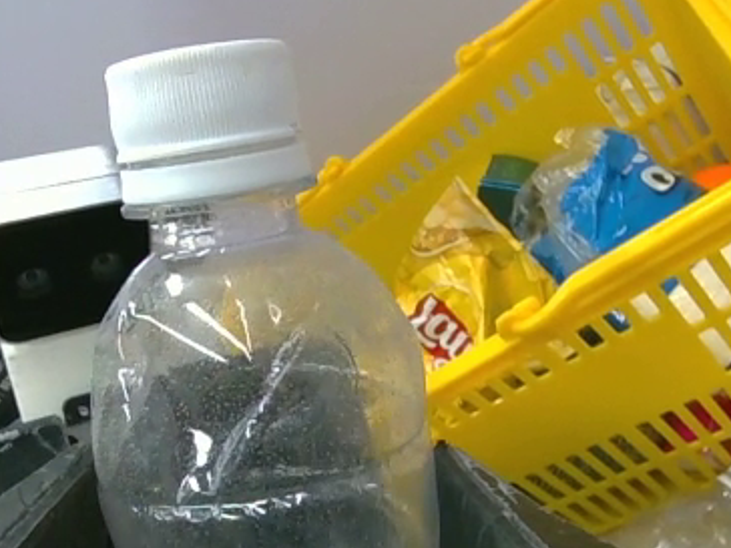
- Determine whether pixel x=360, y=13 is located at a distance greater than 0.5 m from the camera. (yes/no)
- Yes
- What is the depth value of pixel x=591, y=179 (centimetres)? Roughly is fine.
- 51 cm or so.
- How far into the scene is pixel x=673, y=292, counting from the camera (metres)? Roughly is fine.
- Roughly 0.43 m.
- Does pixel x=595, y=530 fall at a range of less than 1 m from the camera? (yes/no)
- Yes
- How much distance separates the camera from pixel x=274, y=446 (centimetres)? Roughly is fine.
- Its depth is about 11 cm.
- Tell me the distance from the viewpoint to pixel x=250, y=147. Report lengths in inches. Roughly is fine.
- It's 5 in away.
